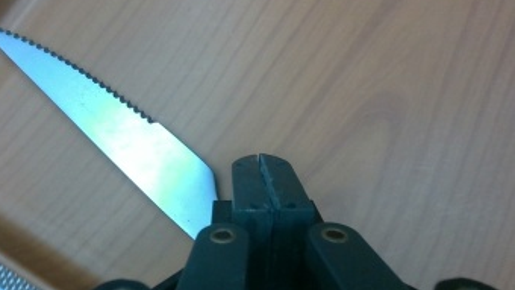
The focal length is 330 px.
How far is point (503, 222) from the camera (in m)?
0.111
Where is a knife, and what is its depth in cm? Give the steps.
Position in the image: (152, 157)
Edge pixels: (85, 134), (122, 96)
Span in pixels = sqrt((122 - 85)^2 + (134 - 96)^2) = 53 px
True span: about 1.8 cm
Distance from the camera = focal length * true span / span in pixels = 330 * 1.8 / 53 = 11.2 cm
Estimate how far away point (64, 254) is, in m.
0.107
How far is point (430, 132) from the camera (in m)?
0.116
